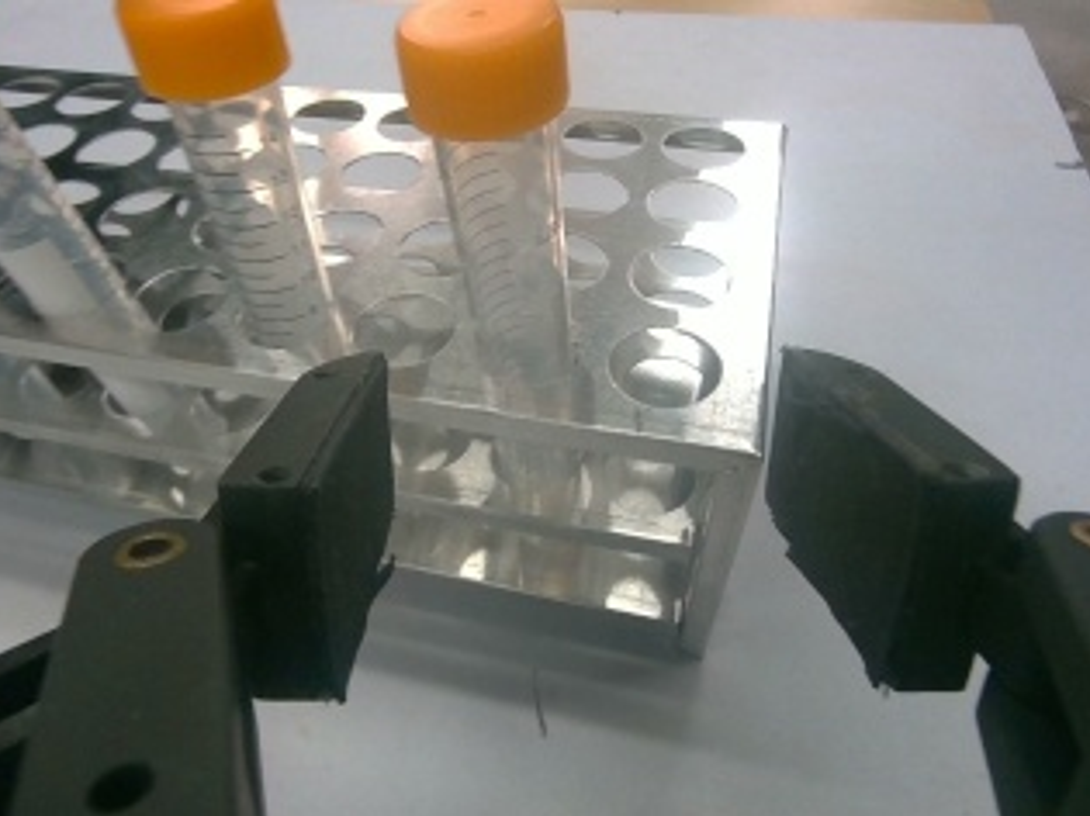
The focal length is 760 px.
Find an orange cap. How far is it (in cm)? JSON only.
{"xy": [482, 46], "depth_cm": 9.1}
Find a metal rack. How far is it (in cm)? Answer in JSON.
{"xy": [669, 181], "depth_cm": 16.2}
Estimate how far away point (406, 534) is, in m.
0.177
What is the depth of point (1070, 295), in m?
0.239
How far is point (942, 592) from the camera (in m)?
0.076
